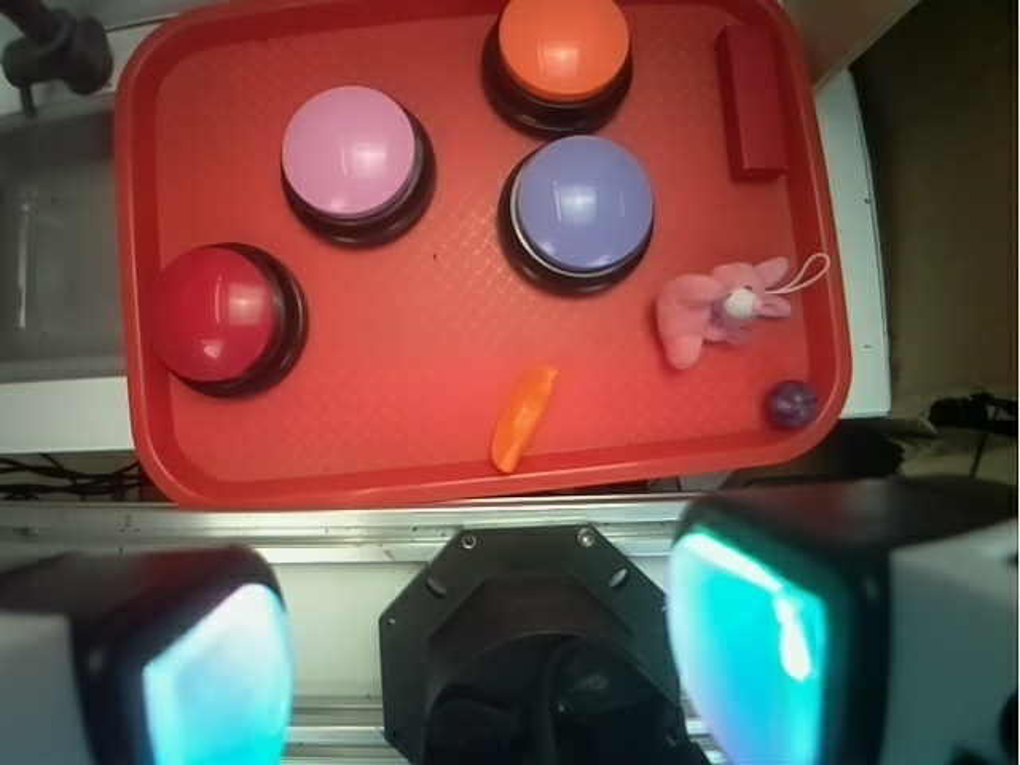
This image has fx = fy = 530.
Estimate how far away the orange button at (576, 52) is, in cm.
28.3
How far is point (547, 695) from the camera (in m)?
0.185
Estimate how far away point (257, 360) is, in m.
0.271
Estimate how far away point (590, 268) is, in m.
0.268
